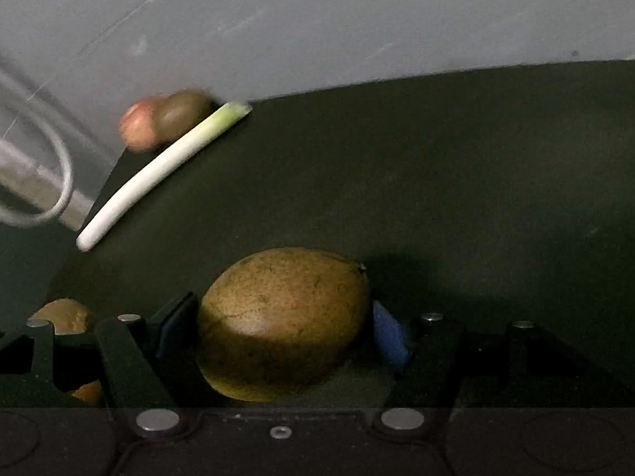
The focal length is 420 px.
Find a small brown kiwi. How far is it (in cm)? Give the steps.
Location: (175, 115)
Edges: (155, 130), (205, 94)
Size in the image = √((205 − 155)² + (130 − 94)²) = 62 px
True size ≈ 6.4 cm
Distance = focal length × true size / size in the image = 420 × 6.4 / 62 = 43.4 cm
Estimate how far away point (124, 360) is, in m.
0.076
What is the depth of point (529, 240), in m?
0.180
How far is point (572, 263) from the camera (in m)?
0.160
